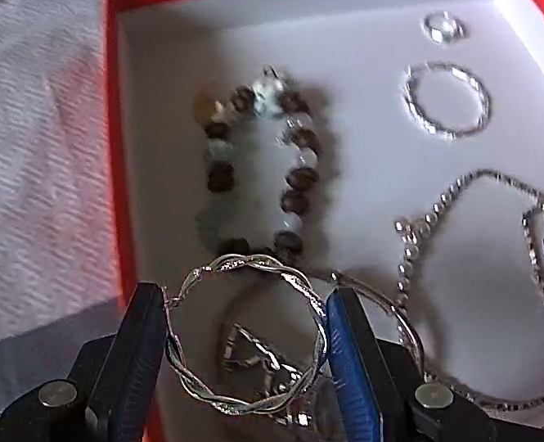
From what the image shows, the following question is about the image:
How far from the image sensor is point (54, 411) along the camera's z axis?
7.3 cm

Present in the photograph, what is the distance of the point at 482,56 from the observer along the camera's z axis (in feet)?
0.73

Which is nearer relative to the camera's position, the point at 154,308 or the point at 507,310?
the point at 154,308

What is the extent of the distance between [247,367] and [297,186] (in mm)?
69

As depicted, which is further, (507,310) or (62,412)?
(507,310)

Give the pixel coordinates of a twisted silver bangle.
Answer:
(245, 337)

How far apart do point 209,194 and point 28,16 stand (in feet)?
0.47

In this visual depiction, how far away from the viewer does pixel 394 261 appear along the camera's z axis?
0.584 feet

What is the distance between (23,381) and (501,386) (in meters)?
0.16

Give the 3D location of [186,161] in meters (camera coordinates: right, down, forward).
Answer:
(-0.032, -0.022, 0.190)

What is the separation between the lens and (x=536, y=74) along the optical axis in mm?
221

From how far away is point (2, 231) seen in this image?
0.17 metres

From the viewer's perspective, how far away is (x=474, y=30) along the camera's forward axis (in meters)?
0.23

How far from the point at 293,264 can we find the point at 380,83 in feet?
0.30

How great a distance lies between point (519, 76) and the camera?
0.22 meters

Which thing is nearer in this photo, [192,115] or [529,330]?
[529,330]

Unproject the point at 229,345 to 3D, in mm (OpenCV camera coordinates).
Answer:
(-14, 41, 161)

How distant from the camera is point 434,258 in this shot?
0.588ft
